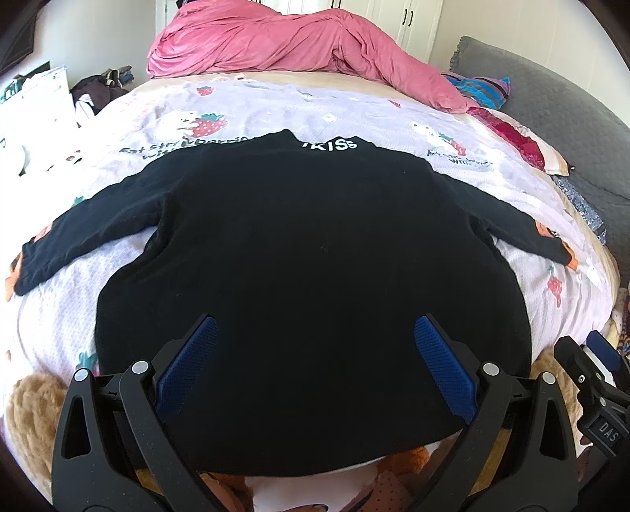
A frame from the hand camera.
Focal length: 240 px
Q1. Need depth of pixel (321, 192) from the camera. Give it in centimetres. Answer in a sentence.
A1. The camera sees pixel (321, 192) at a depth of 27.5 centimetres.

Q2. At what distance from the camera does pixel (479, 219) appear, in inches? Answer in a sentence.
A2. Along the camera's viewing axis, pixel (479, 219) is 11.0 inches out.

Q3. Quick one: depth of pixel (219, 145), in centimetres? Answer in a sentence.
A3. The camera is separated from pixel (219, 145) by 31.6 centimetres.

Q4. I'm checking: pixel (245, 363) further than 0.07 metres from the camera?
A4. yes

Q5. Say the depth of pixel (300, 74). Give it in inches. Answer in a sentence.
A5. Pixel (300, 74) has a depth from the camera of 34.2 inches.

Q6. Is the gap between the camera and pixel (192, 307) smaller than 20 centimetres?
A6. yes

